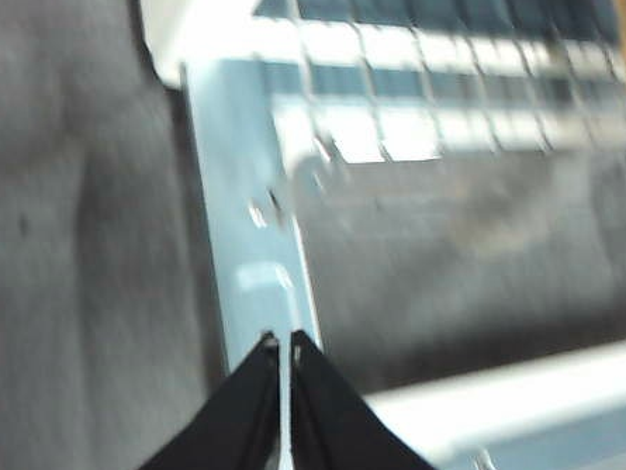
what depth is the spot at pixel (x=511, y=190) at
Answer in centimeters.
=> Approximately 32.8 cm
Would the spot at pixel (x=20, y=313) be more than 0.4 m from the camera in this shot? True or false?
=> False
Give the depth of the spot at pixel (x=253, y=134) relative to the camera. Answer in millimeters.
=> Approximately 223 mm
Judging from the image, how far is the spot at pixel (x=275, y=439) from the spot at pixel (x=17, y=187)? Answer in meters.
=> Approximately 0.161 m
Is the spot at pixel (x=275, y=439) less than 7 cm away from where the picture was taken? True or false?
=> False
